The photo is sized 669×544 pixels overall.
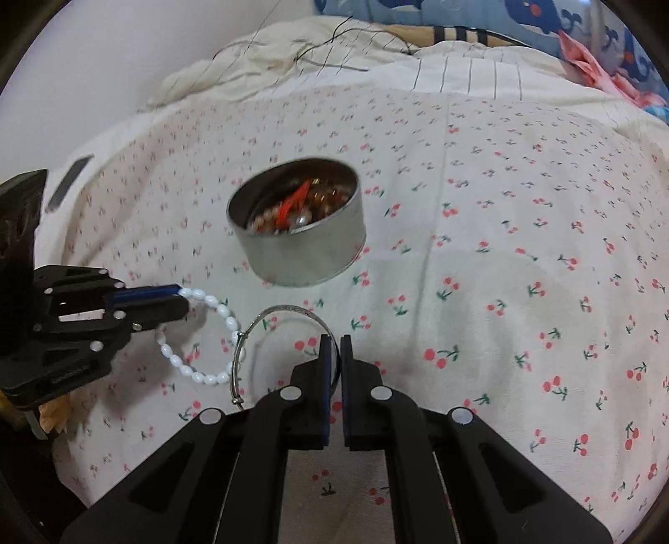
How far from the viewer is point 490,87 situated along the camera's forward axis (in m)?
0.328

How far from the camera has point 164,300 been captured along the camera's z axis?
0.443 ft

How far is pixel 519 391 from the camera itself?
3.84 inches

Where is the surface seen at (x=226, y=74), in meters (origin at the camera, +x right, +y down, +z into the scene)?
(-0.316, -0.597, 0.518)

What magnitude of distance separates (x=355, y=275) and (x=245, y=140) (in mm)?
300

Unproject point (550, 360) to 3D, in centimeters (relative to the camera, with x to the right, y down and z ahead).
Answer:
(12.0, 4.5, 10.1)

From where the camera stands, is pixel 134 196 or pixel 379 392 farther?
pixel 134 196

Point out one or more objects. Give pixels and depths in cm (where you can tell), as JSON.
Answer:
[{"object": "thin silver bangle", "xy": [267, 331]}, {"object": "bed", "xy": [501, 272], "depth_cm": 13.3}]

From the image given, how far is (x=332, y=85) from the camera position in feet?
1.387

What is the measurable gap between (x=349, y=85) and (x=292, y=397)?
547 millimetres

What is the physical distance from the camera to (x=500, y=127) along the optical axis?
23.6cm

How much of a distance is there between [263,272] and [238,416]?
11.7cm

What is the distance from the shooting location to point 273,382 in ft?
0.466

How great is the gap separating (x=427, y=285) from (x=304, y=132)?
0.284m

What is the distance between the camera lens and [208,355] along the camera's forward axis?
0.159 meters

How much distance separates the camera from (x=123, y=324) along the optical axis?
4.24 inches

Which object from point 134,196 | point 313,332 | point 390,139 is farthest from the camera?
point 134,196

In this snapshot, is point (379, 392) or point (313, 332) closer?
point (379, 392)
